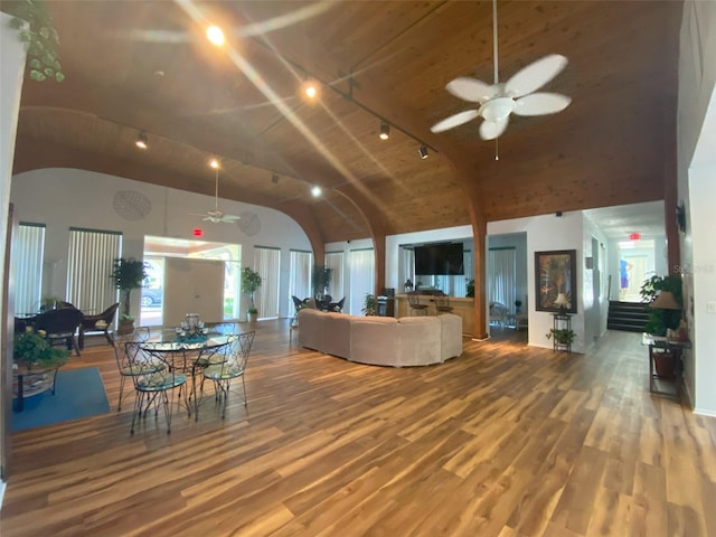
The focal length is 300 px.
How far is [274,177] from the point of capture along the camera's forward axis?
7.33 metres

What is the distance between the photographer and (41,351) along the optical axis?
323 centimetres

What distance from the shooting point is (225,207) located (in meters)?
9.37

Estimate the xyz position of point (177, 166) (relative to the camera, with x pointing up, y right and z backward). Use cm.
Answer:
(263, -465, -770)

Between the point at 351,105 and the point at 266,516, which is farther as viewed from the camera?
the point at 351,105

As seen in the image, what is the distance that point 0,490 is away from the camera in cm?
197

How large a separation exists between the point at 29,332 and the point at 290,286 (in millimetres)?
7967

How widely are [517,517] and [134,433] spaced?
10.5 ft

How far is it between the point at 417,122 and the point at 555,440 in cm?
475

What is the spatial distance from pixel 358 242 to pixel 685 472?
30.6ft

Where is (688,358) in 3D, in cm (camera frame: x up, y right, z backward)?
(-115, 423, -383)

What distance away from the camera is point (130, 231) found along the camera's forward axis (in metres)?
7.84

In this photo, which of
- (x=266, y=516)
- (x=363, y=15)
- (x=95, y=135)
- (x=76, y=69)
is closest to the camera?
(x=266, y=516)

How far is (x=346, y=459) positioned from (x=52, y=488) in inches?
79.7

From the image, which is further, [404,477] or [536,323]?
[536,323]

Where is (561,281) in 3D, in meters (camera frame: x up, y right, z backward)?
(-0.27, 4.27, -6.30)

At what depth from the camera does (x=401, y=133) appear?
18.6 ft

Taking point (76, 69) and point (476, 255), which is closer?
point (76, 69)

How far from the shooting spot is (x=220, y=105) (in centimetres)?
464

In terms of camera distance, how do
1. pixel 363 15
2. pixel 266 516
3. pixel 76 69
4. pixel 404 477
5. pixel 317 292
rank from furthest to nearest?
1. pixel 317 292
2. pixel 76 69
3. pixel 363 15
4. pixel 404 477
5. pixel 266 516

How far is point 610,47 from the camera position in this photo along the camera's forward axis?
3.58m

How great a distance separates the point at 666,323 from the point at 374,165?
19.1ft

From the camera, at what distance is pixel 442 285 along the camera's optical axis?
11.1 meters
